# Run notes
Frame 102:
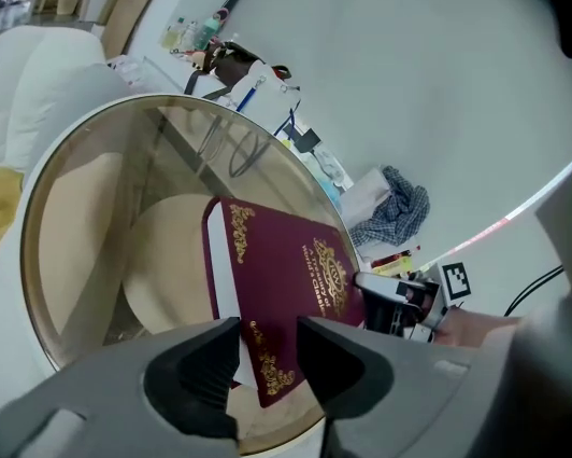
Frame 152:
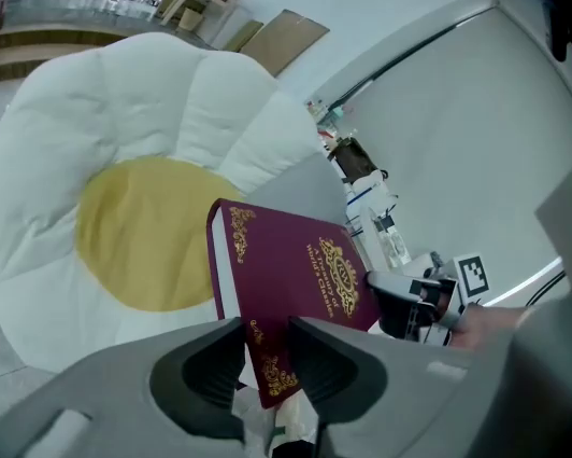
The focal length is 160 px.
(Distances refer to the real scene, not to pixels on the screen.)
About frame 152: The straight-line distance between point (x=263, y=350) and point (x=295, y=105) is 63 centimeters.
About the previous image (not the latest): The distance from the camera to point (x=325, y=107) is 62 centimeters.
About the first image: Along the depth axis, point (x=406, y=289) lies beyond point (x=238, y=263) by 9 centimeters.
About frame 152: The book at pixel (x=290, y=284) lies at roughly 13 centimeters from the camera.
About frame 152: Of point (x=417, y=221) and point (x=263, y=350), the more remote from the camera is point (x=417, y=221).
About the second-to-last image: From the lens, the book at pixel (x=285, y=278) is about 13 centimeters away.
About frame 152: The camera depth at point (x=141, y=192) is 24 centimeters.
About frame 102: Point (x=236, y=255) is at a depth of 11 centimeters.
